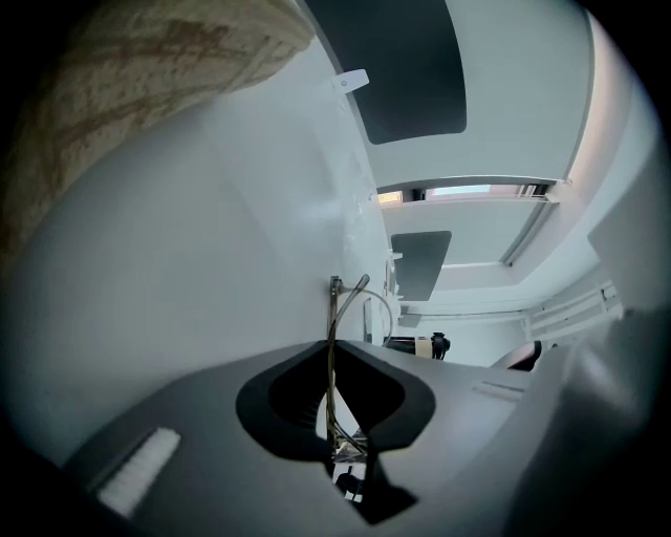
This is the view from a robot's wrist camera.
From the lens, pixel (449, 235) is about 517 millimetres away.
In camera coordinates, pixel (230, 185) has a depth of 60 millimetres.
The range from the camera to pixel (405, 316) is 1623 millimetres.
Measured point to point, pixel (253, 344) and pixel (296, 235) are 71 millimetres apart.
